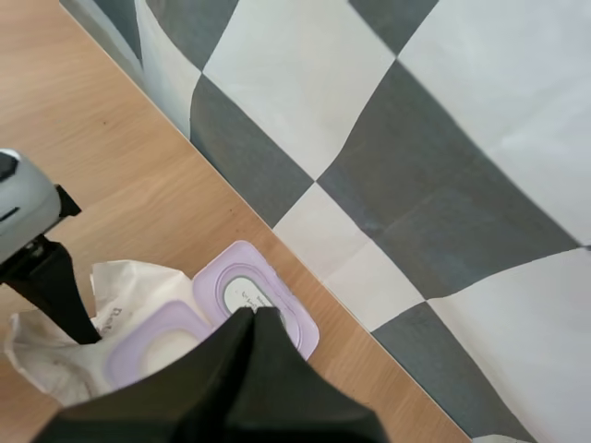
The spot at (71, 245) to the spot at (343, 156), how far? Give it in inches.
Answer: roughly 9.9 inches
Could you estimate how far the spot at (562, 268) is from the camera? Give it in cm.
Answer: roughly 21.9 centimetres
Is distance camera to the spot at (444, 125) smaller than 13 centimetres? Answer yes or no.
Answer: no
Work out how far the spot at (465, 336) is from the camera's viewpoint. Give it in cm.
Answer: roughly 31.4 centimetres
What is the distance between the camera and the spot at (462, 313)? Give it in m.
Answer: roughly 0.303 metres
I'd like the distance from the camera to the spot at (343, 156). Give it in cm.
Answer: roughly 31.1 centimetres
